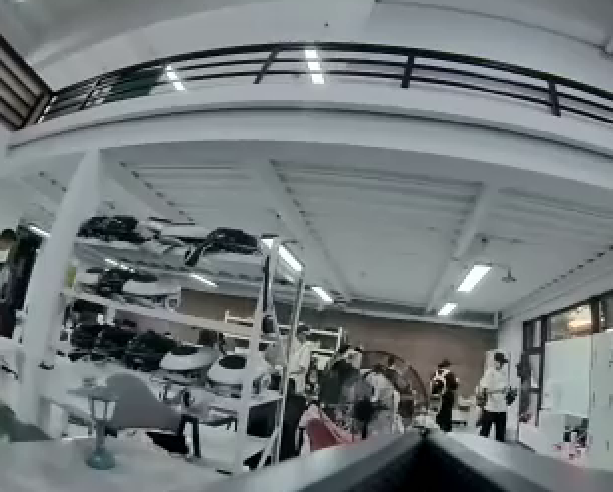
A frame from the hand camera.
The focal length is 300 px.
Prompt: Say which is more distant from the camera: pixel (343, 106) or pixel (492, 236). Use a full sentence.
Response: When pixel (343, 106) and pixel (492, 236) are compared by camera distance, the farther is pixel (492, 236).

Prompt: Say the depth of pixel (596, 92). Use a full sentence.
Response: The z-distance from the camera to pixel (596, 92) is 6 ft.

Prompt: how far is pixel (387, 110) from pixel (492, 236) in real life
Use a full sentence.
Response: The direct distance between pixel (492, 236) and pixel (387, 110) works out to 7 ft.

